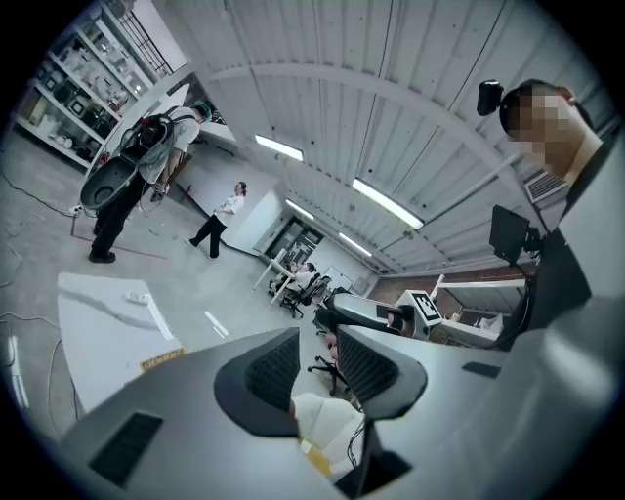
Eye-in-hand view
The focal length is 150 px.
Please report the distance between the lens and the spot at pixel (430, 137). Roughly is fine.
Looks like 1.1 metres.
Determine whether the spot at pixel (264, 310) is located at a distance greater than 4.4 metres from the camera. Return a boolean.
False
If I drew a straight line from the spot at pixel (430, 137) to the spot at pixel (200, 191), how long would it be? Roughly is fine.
Somewhere around 6.5 metres.
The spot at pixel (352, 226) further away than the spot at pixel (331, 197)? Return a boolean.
True
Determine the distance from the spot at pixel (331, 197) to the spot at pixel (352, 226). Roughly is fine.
It's about 1.2 metres.
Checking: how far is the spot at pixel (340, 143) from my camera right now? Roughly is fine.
The spot at pixel (340, 143) sits about 2.0 metres away.
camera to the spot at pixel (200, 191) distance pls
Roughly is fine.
Around 4.5 metres.
